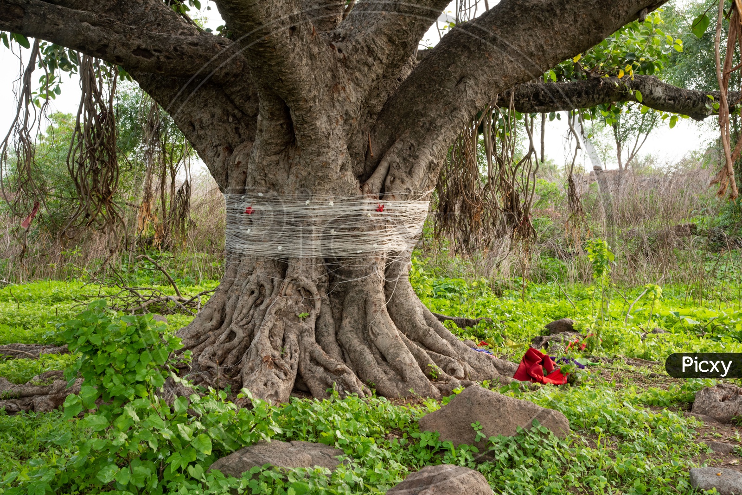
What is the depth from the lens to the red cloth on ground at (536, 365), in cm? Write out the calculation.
Edge pixels: (513, 376), (566, 376)
Actual size parallel to the image plane ≈ 34.8 cm
Size in the image = 566 − 513 = 53 px
Focal length ≈ 550 px
Distance from the camera = focal length × actual size / size in the image = 550 × 34.8 / 53 = 361.1 cm
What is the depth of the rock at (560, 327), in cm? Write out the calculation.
Edge pixels: (544, 327), (573, 324)
Actual size parallel to the image plane ≈ 26.3 cm
Size in the image = √((573 − 544)² + (327 − 324)²) = 29 px
Distance from the camera = focal length × actual size / size in the image = 550 × 26.3 / 29 = 498.8 cm
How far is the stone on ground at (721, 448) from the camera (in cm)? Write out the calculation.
Edge pixels: (704, 443), (734, 448)
Actual size parallel to the image plane ≈ 14.0 cm
Size in the image = √((734 − 704)² + (448 − 443)²) = 30 px
Distance from the camera = focal length × actual size / size in the image = 550 × 14.0 / 30 = 256.7 cm
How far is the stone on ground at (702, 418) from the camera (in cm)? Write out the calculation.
Edge pixels: (685, 412), (721, 425)
Actual size parallel to the image plane ≈ 20.9 cm
Size in the image = √((721 − 685)² + (425 − 412)²) = 38 px
Distance from the camera = focal length × actual size / size in the image = 550 × 20.9 / 38 = 302.5 cm
